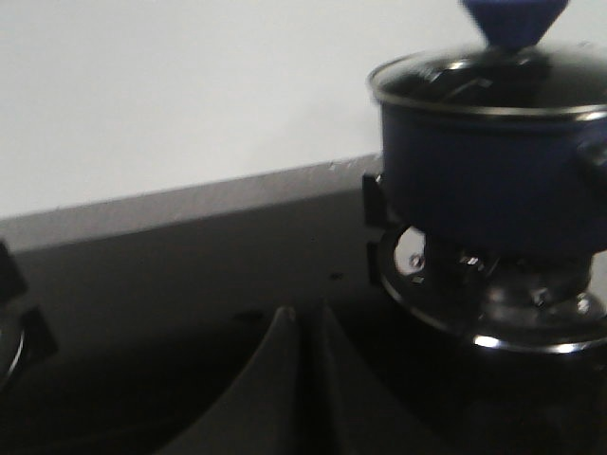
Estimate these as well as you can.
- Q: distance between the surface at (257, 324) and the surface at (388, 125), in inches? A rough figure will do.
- 6 in
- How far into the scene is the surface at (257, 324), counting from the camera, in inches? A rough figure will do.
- 13 in
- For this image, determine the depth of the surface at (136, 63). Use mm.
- 495 mm
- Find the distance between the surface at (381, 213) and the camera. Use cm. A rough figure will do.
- 39 cm
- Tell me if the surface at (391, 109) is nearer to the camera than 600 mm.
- Yes
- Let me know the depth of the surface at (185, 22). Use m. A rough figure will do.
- 0.48 m
